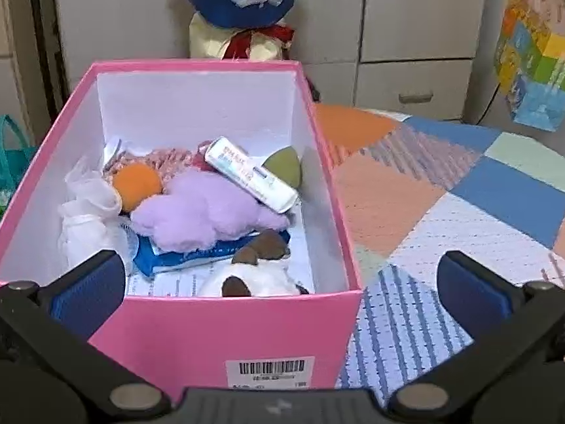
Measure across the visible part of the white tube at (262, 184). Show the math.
Physical size ≈ 8.4 cm
Edges: (207, 145), (294, 207)
Apparent size = sqrt((294 - 207)^2 + (207 - 145)^2) = 107 px
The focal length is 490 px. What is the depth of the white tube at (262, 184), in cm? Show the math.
Distance = focal length * physical size / apparent size = 490 * 8.4 / 107 = 38.5 cm
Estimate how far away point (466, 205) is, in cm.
45.5
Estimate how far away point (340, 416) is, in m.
0.056
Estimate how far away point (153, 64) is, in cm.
45.4
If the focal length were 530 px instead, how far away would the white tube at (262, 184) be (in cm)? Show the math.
Distance = focal length * physical size / apparent size = 530 * 8.4 / 107 = 41.6 cm
